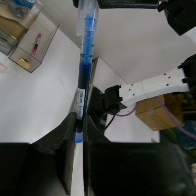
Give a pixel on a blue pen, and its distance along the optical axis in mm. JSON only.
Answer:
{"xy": [86, 60], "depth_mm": 121}

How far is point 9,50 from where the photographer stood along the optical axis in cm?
42.6

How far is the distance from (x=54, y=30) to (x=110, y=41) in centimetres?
25.2

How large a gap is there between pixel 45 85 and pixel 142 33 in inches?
17.68

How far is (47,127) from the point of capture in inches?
18.49

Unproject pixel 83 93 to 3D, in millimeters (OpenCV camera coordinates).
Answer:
(-12, -4, 132)

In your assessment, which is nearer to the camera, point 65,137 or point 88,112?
point 65,137

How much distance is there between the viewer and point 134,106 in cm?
91.5

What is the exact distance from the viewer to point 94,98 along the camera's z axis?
66.4 cm

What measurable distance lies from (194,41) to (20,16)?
0.508 m

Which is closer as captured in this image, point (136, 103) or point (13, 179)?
point (13, 179)

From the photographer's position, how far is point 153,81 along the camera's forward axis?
0.491 meters

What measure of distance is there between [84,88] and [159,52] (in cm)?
69.0

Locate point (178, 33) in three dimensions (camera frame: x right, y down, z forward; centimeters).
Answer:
(13.8, -11.1, 28.7)

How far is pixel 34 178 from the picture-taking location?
0.159 ft

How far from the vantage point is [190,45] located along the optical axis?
0.681 m

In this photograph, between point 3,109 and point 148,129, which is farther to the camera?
point 148,129

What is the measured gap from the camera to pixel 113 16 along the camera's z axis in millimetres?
644
